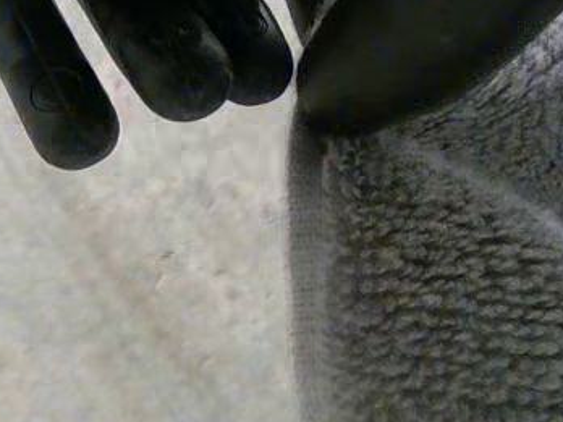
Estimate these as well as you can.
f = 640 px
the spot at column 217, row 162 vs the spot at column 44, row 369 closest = spot at column 44, row 369
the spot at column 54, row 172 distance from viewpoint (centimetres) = 63
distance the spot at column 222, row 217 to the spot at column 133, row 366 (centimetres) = 18
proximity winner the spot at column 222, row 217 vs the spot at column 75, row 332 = spot at column 75, row 332
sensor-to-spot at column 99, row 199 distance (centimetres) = 64
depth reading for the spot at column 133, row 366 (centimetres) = 60
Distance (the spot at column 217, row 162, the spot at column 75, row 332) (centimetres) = 24
